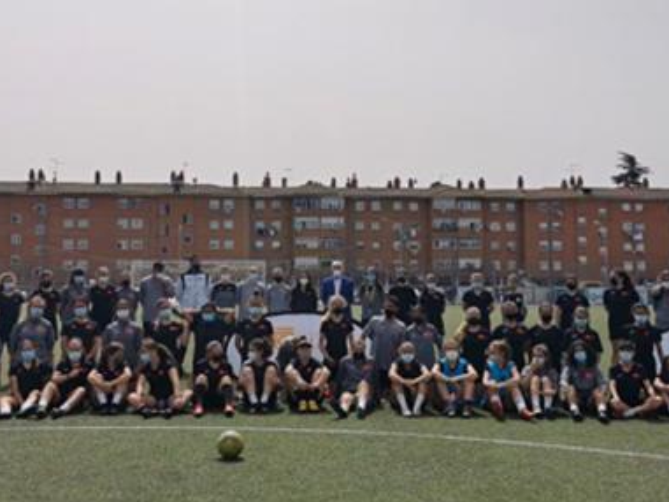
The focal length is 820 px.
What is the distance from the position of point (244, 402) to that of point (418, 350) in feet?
9.53

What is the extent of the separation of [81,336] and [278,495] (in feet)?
21.9

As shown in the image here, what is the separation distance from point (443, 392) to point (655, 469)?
4006mm

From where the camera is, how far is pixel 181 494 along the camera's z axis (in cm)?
744

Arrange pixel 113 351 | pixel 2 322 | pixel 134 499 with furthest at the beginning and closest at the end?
pixel 2 322
pixel 113 351
pixel 134 499

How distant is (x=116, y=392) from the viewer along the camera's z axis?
1217 cm

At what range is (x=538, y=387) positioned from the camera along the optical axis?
12257 mm

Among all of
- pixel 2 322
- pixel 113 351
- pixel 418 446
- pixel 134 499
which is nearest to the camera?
pixel 134 499

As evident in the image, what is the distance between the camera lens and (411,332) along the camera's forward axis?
13345 millimetres

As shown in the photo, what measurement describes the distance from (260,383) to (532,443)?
443 cm

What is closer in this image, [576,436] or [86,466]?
[86,466]

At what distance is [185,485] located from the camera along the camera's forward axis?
25.4 ft

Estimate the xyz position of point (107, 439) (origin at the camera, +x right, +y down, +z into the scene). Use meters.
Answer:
(-2.77, 2.30, 9.91)

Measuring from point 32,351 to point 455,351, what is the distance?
6.44 meters

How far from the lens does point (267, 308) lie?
17.0 meters

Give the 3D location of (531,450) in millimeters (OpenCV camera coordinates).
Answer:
(2267, 2305, 9621)

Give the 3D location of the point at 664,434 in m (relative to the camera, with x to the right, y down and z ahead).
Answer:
(4.23, 2.35, 10.75)

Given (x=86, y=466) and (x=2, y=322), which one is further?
(x=2, y=322)

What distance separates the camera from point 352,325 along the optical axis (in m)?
13.9

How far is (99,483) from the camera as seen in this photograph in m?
7.80

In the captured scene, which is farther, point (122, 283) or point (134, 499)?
point (122, 283)

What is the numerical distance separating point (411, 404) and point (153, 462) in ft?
16.0

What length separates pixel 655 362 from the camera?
12904 millimetres
